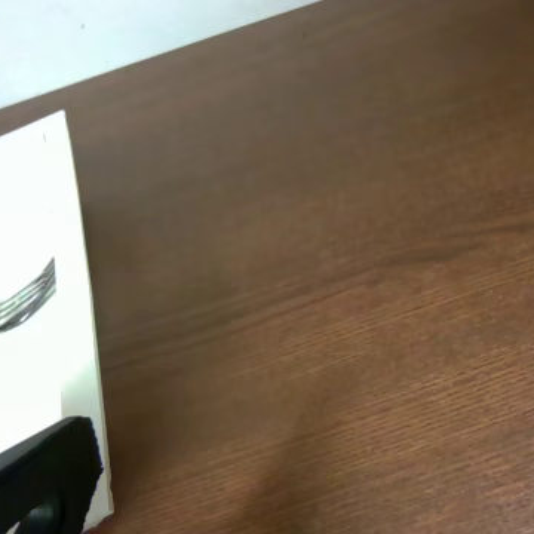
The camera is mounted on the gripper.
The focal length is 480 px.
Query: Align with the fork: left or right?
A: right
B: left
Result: B
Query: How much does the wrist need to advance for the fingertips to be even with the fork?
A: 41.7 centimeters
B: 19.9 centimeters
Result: B
